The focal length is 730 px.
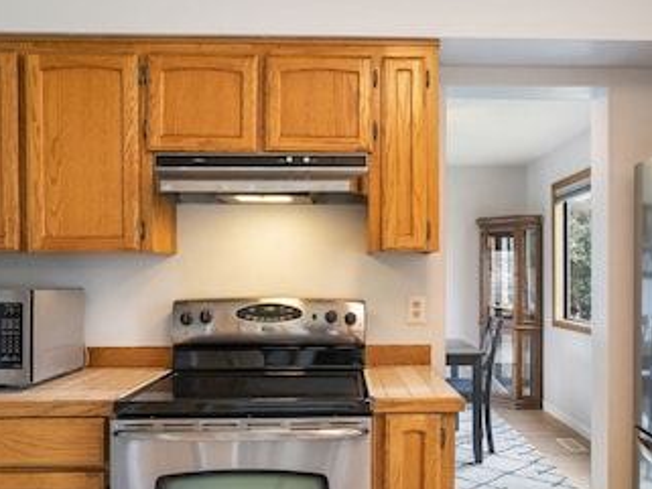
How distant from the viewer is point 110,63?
2.69 m

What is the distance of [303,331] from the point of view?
285 cm

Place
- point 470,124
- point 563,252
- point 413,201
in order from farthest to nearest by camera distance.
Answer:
point 563,252, point 470,124, point 413,201

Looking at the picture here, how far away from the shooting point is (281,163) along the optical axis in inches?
102

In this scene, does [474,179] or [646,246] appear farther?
[474,179]

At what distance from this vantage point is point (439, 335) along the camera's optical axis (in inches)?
117

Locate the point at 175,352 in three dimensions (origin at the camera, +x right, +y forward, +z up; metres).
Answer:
(-0.58, 2.86, -0.42)

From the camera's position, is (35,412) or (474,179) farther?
(474,179)

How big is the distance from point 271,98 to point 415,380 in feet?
3.71

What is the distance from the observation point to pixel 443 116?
3.08 meters

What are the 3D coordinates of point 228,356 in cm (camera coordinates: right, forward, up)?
(-38, 285, -44)

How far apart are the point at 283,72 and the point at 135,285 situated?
1.04 metres

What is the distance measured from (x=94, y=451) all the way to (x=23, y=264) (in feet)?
3.45

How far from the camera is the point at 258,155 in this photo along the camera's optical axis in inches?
104

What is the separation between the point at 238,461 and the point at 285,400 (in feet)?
0.73

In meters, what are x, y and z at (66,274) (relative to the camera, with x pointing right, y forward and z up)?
(-1.03, 2.97, -0.13)

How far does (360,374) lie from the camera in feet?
8.96

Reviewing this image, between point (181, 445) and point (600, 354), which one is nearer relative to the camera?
point (181, 445)

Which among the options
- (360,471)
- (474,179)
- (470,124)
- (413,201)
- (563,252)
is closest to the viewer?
(360,471)

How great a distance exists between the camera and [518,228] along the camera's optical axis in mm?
7079

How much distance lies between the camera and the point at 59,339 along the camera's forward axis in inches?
105

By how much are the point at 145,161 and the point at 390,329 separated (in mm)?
1146

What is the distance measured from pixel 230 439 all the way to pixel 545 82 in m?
1.93
